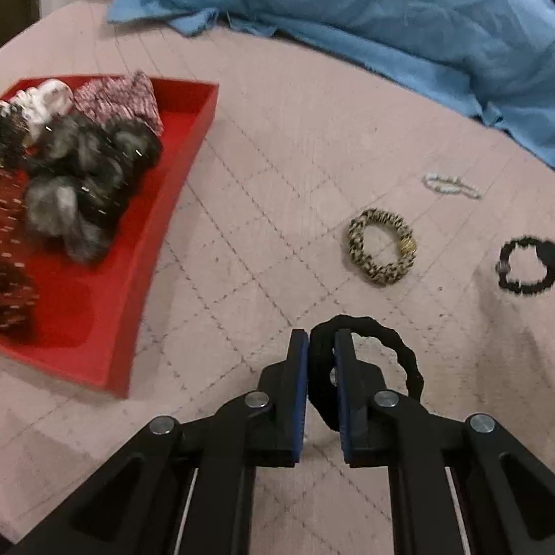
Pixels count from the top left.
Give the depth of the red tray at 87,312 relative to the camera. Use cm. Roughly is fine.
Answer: 13 centimetres.
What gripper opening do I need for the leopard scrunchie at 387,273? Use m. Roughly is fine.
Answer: 0.05 metres.
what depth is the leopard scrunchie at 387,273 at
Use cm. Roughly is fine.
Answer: 20 centimetres.
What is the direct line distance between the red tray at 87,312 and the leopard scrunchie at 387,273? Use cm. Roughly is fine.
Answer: 18 centimetres.
